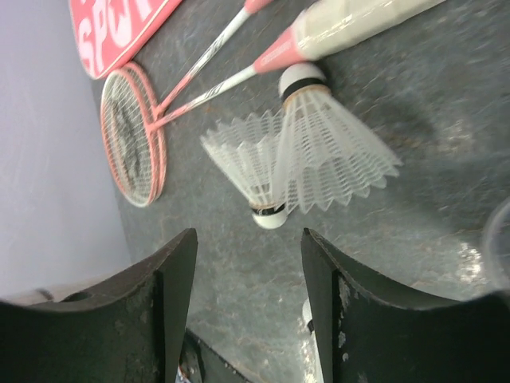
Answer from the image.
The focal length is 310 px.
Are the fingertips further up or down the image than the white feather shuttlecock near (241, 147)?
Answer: down
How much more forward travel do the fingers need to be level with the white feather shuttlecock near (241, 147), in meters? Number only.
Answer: 0.053
